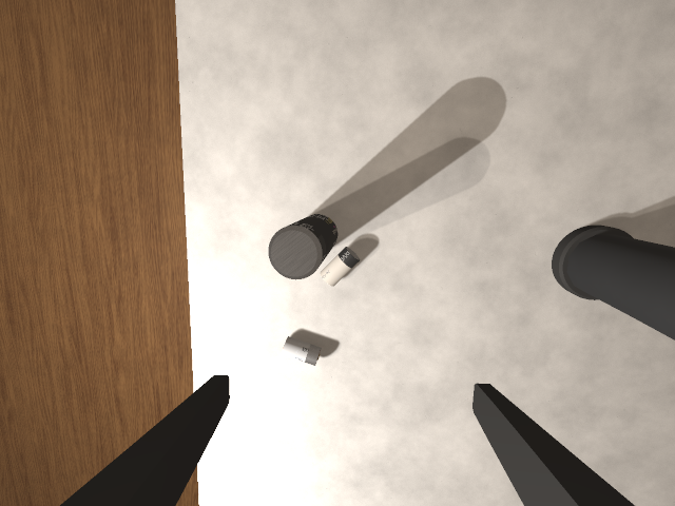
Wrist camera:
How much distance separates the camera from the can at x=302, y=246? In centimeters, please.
30.9 centimetres
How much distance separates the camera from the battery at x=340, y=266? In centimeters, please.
42.1 centimetres
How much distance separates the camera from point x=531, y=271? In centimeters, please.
41.9 centimetres
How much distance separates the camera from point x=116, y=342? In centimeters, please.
147.9 centimetres
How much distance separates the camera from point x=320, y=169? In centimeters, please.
42.5 centimetres
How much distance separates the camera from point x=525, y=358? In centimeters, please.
44.3 centimetres
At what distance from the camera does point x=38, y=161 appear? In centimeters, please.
134.7 centimetres
